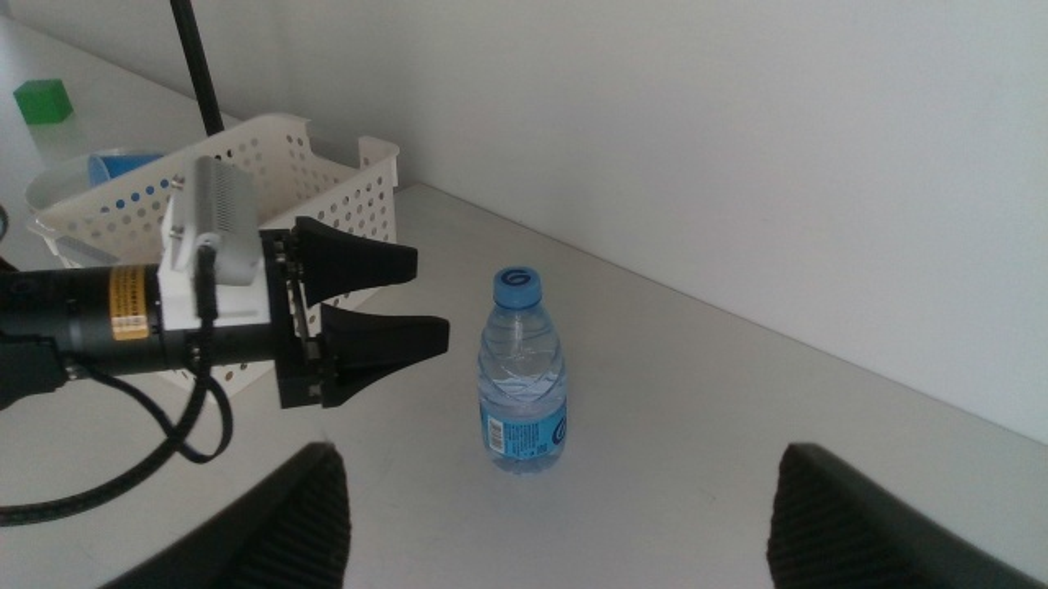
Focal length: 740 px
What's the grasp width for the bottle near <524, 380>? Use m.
0.060 m

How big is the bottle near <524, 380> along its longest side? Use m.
0.143 m

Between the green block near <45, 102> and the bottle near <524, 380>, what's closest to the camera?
The bottle

